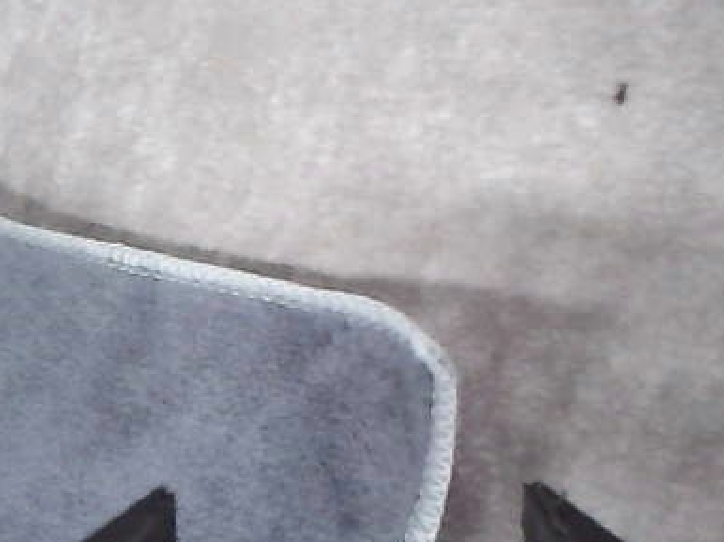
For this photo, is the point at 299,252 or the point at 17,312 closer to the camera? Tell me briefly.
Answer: Looks like the point at 299,252.
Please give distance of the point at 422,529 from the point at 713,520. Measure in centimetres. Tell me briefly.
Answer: They're about 5.3 centimetres apart.
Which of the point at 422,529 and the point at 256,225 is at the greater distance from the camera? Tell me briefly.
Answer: The point at 256,225, it's more distant.
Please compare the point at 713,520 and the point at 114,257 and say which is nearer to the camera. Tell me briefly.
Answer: The closer one is the point at 713,520.
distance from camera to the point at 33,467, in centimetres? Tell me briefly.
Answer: It's roughly 22.5 centimetres from the lens.
